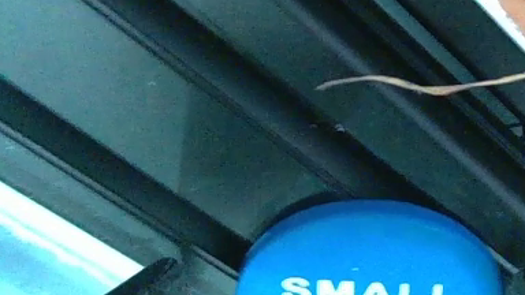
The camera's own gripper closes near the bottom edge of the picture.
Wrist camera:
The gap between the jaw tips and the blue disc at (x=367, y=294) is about 0.3 centimetres.
